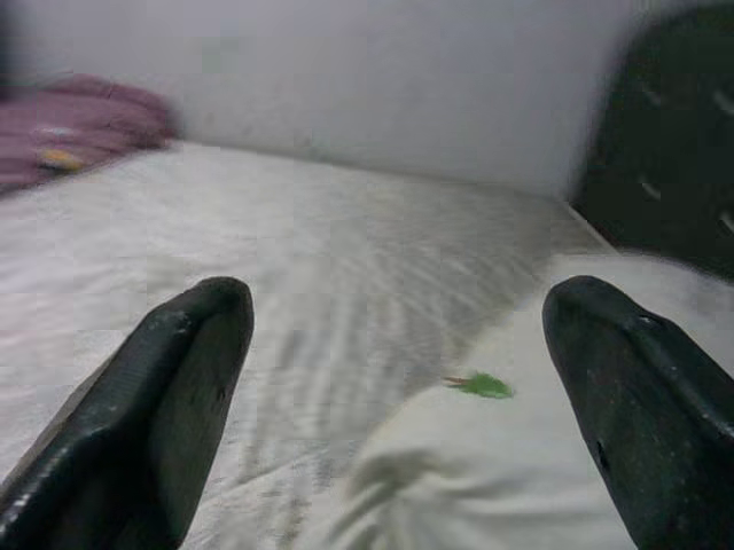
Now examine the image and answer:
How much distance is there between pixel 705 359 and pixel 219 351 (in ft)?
0.25

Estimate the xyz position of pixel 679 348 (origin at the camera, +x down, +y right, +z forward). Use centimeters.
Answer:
(1.1, 4.6, 6.8)

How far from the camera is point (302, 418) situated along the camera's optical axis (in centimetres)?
47.1

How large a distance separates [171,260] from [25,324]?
22.7cm

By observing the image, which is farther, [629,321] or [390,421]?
[390,421]

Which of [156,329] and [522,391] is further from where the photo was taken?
[522,391]

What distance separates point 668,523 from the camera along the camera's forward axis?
6.5cm

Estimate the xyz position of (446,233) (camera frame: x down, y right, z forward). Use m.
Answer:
(-0.087, 0.164, 0.993)

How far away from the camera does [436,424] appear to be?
332 millimetres

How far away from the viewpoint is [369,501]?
0.34m

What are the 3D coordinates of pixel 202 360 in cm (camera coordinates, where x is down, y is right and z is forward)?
(1.4, -2.7, 7.4)

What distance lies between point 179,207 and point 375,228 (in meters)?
0.40

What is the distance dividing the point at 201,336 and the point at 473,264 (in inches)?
32.57

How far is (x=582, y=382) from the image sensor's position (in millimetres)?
89

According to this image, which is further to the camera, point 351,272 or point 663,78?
point 663,78

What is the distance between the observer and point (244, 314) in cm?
10.0

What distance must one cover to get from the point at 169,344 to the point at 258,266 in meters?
0.70

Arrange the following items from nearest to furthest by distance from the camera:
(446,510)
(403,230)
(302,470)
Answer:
(446,510), (302,470), (403,230)

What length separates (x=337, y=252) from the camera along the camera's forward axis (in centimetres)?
84.0

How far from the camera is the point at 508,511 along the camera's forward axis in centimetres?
28.9

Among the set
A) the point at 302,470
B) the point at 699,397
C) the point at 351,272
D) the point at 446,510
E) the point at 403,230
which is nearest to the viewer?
the point at 699,397

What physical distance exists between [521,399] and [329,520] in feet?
0.54

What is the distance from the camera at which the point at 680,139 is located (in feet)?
2.90
